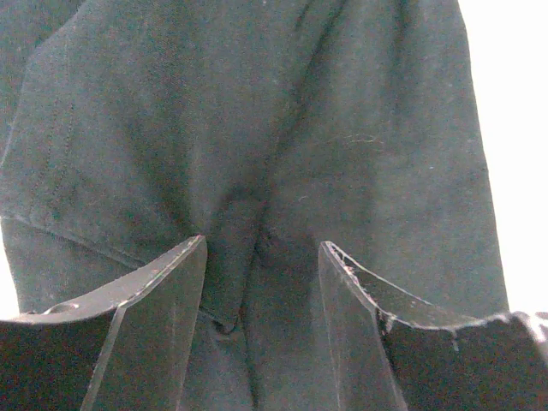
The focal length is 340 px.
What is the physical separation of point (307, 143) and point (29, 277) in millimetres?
139

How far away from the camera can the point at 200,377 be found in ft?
0.517

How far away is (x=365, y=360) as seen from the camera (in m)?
0.074

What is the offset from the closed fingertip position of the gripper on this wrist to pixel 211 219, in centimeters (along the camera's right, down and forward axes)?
(-2.2, -1.3, 0.2)

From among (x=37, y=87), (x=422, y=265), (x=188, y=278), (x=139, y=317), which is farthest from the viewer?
(x=422, y=265)

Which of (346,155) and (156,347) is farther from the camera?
(346,155)

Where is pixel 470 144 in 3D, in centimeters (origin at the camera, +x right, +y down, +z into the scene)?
(9.9, -3.3, 16.7)

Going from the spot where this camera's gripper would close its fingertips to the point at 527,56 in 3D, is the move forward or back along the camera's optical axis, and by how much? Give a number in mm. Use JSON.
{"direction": "forward", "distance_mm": 27}

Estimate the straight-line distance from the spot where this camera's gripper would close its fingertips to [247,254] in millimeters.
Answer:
11

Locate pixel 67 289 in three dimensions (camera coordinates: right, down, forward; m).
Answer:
(-0.090, 0.035, 0.146)

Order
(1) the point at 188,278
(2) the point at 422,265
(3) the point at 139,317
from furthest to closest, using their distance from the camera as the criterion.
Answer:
(2) the point at 422,265
(1) the point at 188,278
(3) the point at 139,317

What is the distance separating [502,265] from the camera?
0.562 ft

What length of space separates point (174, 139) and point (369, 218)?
100 millimetres

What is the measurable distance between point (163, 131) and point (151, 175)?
0.020m

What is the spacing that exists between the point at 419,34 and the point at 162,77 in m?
0.126

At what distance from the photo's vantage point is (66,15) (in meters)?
0.147

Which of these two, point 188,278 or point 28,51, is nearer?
point 188,278

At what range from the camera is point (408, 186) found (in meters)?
0.166

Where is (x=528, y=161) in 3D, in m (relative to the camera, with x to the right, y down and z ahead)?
(0.137, -0.026, 0.177)

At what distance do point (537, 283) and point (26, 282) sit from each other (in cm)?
25.3

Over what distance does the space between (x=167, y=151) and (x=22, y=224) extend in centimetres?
7.1

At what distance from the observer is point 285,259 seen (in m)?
0.164

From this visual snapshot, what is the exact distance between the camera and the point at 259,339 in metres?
0.163

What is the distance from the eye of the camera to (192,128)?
0.494ft

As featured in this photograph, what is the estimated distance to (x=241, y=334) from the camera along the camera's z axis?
15.9 centimetres

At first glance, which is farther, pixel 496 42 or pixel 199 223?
pixel 496 42

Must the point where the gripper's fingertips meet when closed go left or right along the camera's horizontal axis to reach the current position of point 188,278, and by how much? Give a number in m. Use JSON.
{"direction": "left", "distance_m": 0.025}
